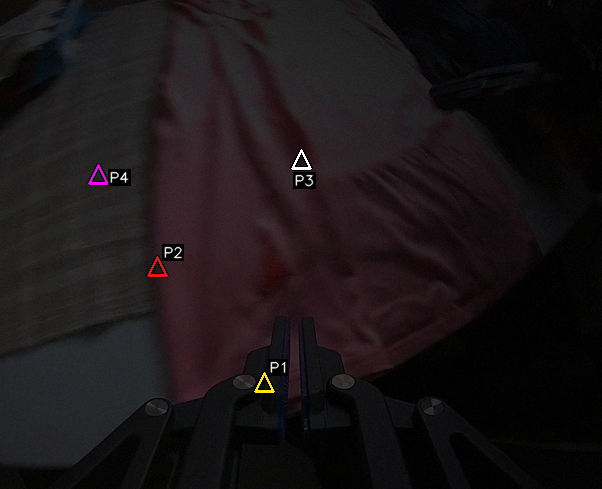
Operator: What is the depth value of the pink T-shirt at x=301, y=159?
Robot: 20.9 cm
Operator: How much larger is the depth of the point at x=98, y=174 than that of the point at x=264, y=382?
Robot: 9.3 cm
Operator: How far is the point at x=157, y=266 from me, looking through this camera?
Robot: 16.0 cm
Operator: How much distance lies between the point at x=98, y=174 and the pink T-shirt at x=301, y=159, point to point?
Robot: 15.8 cm
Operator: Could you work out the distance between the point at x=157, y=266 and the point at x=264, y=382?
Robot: 11.4 cm
